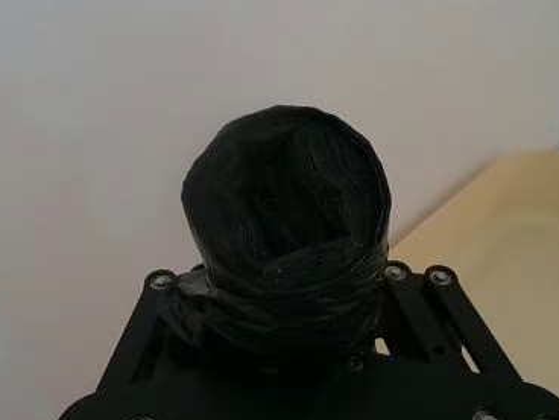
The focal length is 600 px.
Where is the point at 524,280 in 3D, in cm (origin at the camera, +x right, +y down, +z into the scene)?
(23.4, 6.7, 57.5)

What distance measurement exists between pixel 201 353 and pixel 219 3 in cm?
21.1

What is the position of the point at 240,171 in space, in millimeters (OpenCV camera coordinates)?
(-8, -8, 126)

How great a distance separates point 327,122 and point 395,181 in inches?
14.50

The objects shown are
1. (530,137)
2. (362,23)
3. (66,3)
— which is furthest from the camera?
(530,137)

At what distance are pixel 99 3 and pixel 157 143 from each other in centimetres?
7.5

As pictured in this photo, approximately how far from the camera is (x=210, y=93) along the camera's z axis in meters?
0.310

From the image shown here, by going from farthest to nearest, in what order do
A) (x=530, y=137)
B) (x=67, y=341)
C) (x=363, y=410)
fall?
1. (x=530, y=137)
2. (x=67, y=341)
3. (x=363, y=410)

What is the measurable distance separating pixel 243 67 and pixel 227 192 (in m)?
0.210

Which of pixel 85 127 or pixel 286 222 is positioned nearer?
pixel 286 222

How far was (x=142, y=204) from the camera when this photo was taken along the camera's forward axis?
1.000 ft

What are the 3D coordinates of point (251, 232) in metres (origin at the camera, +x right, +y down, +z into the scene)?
(-0.006, 0.004, 0.122)

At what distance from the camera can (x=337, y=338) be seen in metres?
0.120

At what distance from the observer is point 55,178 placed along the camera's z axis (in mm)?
264

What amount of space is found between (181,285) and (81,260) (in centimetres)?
16.6

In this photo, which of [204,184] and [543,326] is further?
[543,326]

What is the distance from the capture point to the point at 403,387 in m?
0.115

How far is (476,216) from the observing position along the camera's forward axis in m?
0.581

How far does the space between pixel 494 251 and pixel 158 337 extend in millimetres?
522

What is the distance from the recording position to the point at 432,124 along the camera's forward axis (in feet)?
1.609

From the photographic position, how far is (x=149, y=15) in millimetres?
267

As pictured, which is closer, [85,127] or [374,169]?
[374,169]

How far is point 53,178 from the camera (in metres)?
0.264
